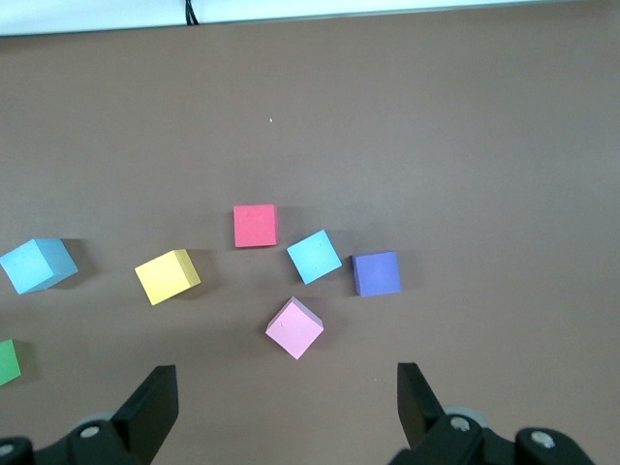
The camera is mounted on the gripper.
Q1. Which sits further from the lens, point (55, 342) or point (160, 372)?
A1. point (55, 342)

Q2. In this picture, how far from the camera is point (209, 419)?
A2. ~60.0cm

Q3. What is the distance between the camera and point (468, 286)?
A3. ~60.9cm

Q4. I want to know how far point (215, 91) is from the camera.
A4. ~60.0cm

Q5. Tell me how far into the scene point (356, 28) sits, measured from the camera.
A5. ~60.4cm

